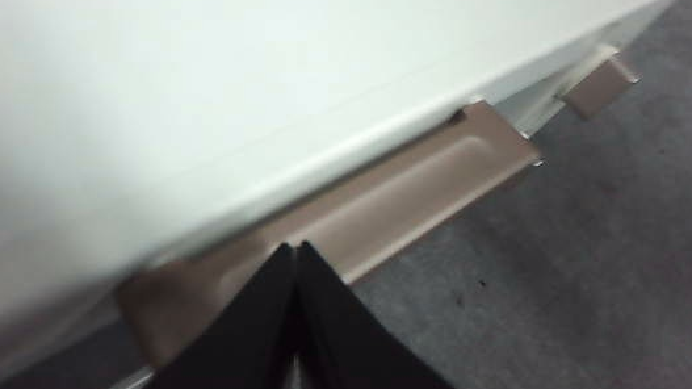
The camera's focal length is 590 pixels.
- the handle seen at (391,208) separation from fingertips: 5 centimetres
